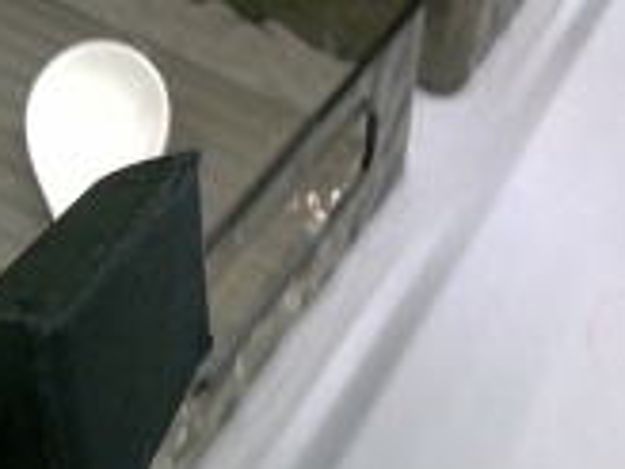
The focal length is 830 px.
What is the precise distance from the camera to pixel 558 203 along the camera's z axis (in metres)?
0.267

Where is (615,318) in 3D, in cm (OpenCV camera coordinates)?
(9.1, 2.5, 24.2)

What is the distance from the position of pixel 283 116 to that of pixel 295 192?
3.99 inches

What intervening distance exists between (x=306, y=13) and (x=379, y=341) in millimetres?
101

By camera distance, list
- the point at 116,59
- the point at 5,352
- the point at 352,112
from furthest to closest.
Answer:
the point at 116,59 > the point at 352,112 > the point at 5,352

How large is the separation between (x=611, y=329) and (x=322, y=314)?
0.086 metres

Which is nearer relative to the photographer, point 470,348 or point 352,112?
point 352,112

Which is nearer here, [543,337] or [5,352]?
[5,352]

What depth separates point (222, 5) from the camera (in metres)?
0.271

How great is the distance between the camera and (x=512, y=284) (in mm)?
250

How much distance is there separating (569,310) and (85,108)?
163 millimetres

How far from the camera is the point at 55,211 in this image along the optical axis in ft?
0.852

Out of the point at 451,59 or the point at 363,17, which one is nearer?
the point at 363,17

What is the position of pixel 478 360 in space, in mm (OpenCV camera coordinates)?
(48, 36, 235)

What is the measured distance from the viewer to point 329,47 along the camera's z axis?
25.8cm

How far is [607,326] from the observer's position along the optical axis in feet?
0.789

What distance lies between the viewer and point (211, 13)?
0.278m

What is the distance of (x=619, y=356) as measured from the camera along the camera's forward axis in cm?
23.5

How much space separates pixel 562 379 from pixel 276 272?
0.088 meters

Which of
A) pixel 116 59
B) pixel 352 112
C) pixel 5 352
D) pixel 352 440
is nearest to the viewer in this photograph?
pixel 5 352

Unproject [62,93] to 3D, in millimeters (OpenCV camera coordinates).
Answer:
(-77, -45, 267)

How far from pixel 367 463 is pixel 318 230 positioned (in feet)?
0.201

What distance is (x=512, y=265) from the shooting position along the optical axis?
25.3cm
